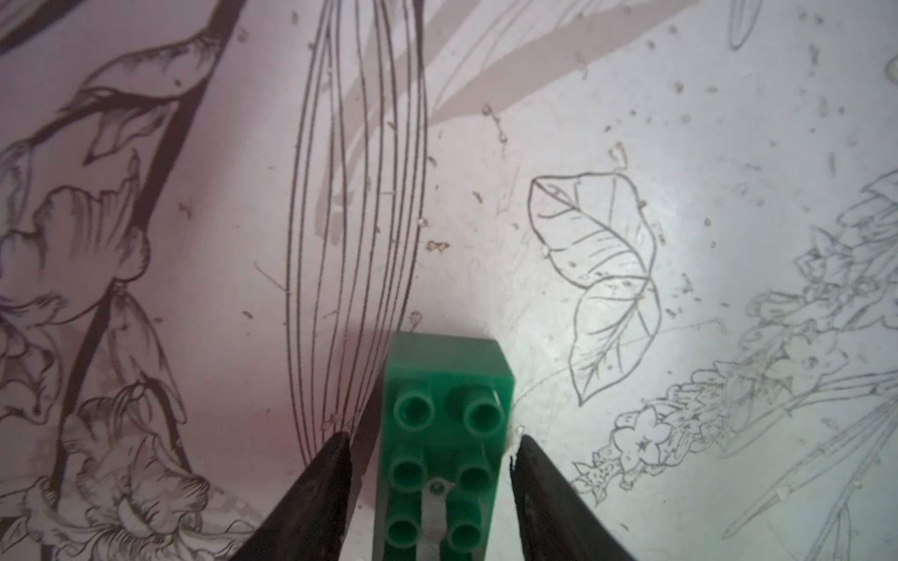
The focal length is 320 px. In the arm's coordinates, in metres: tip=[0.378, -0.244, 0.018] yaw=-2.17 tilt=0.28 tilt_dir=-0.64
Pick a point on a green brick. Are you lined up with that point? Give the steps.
Green brick: pixel (441, 436)
Where the gripper would land: (434, 452)
Error right in the picture ≈ 0.002 m
Error up in the picture ≈ 0.017 m
Picture right, in the arm's axes = (cos(yaw), sin(yaw)) = (cos(-2.17), sin(-2.17)) = (-0.564, -0.826)
Picture up, in the arm's axes = (-sin(yaw), cos(yaw)) = (0.826, -0.564)
Move = error right · picture right + error up · picture up = 0.002 · (-0.564, -0.826) + 0.017 · (0.826, -0.564) = (0.013, -0.011) m
Goal = tip + move = (0.378, -0.244) + (0.013, -0.011) = (0.391, -0.255) m
Length of the move = √(0.013² + (-0.011)²) = 0.017 m
Lined up (within 0.02 m)? 0.017 < 0.02, so yes
